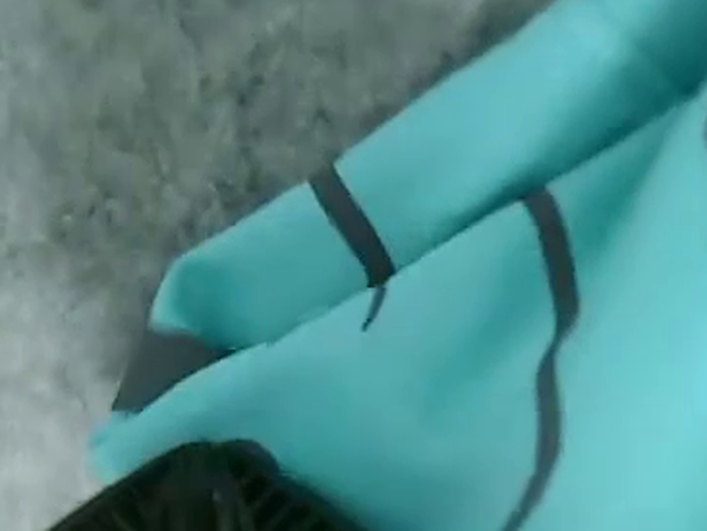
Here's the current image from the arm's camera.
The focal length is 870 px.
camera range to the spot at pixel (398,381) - 12.0 cm
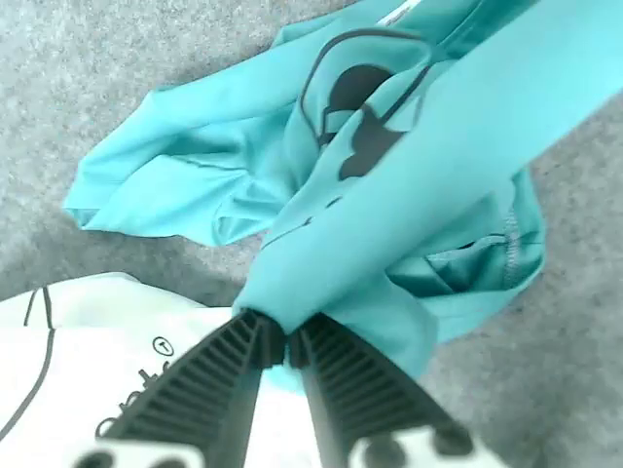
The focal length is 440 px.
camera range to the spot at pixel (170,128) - 22.5 cm
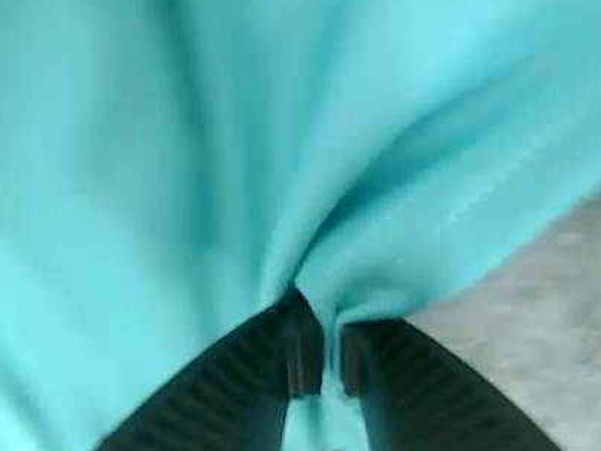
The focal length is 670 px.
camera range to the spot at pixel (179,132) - 12.8 cm
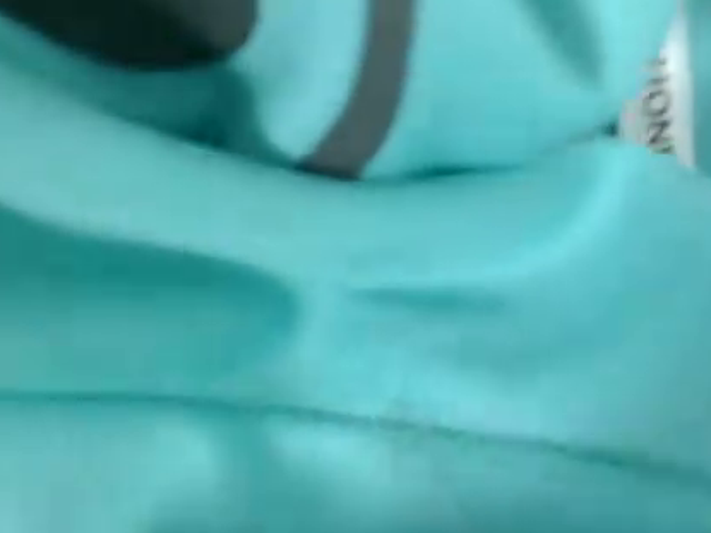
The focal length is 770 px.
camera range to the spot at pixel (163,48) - 9.5 cm
